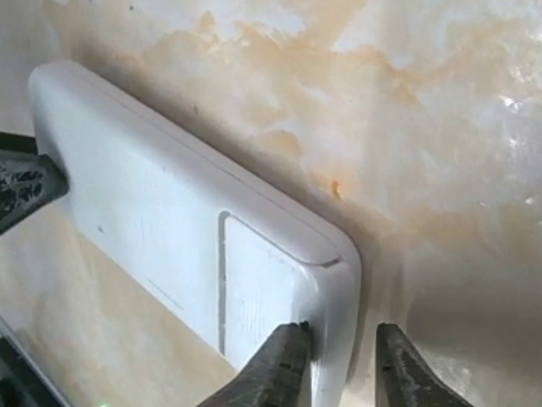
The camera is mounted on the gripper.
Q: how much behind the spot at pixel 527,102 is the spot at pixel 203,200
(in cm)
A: About 5.9 centimetres.
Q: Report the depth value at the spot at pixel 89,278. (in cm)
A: About 30.3 centimetres.
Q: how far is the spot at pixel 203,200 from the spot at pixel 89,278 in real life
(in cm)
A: About 15.6 centimetres.
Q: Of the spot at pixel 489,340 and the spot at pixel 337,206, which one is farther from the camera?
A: The spot at pixel 337,206.
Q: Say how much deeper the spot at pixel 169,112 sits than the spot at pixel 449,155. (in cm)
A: About 7.7 centimetres.
